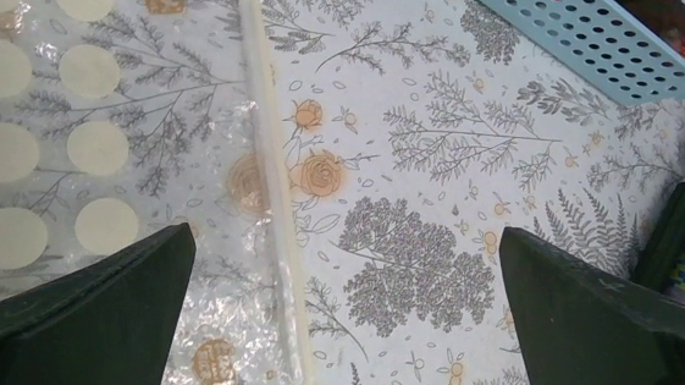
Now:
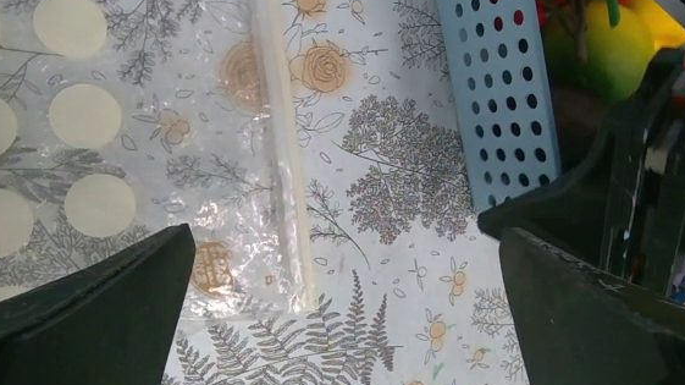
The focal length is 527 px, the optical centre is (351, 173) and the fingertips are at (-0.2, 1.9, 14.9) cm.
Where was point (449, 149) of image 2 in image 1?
[441, 244]
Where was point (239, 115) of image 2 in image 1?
[243, 220]
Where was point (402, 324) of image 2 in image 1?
out of view
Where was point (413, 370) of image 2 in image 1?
out of view
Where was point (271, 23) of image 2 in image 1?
[272, 137]
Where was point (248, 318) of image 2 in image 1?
out of view
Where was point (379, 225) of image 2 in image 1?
[375, 318]
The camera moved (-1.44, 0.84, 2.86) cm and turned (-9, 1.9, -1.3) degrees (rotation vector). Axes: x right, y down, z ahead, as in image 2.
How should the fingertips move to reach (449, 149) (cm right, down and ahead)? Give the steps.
In image 1: (441, 244)
Lens distortion: small
Without the rotation = (441, 244) rotated by (9, -1.9, 1.3) degrees = (422, 162)
Parallax in x = 422 - 449 = -27 px
Pixels from centre = 422 - 351 = 71 px
Depth = (focal length × move right - pixels from centre × move ahead) / parallax = (527 × (-1.44) - 71 × 2.86) / (-27) = (-758.88 - 203.06) / (-27) = -961.94 / (-27) = 35.6 cm
Right of the camera = (x - centre x) × depth / focal length = (449 - 351) × 35.6 / 527 = 6.6 cm
Down from the camera = (y - centre y) × depth / focal length = (149 - 173) × 35.6 / 527 = -1.6 cm
From the fingertips = (right, down, depth) - fingertips = (6.6, -1.6, 35.6) - (-0.2, 1.9, 14.9) = (6.8, -3.5, 20.7) cm
Between the fingers? no
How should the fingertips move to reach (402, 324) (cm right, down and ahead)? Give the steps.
In image 1: out of view, so can't triangulate
Estimated depth ≈ 33.2 cm
Right of the camera = (x - centre x) × depth / focal length = (402 - 351) × 33.2 / 527 = 3.2 cm
Down from the camera = (y - centre y) × depth / focal length = (324 - 173) × 33.2 / 527 = 9.5 cm
From the fingertips = (right, down, depth) - fingertips = (3.2, 9.5, 33.2) - (-0.2, 1.9, 14.9) = (3.4, 7.6, 18.3) cm
Between the fingers? no
